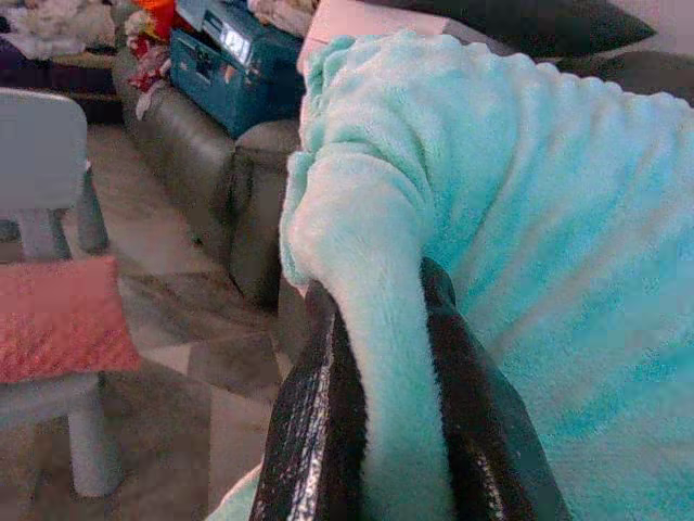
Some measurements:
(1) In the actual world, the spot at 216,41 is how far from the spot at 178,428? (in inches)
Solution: 36.7 inches
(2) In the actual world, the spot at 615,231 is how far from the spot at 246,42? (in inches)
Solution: 42.0 inches
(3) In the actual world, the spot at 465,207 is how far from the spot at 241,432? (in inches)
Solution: 37.5 inches
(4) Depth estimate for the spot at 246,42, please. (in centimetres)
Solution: 100.6 centimetres
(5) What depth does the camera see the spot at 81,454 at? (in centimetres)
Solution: 74.4 centimetres
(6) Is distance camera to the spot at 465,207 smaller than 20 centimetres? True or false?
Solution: true
